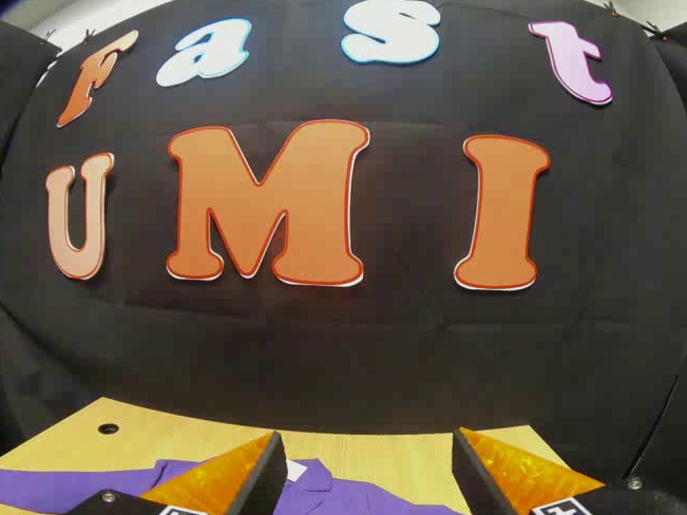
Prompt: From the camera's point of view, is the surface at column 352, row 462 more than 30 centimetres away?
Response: yes

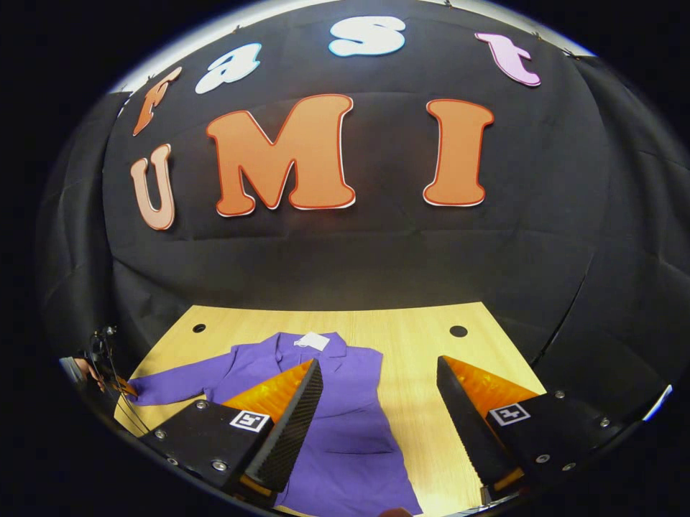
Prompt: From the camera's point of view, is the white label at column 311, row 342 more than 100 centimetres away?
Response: no

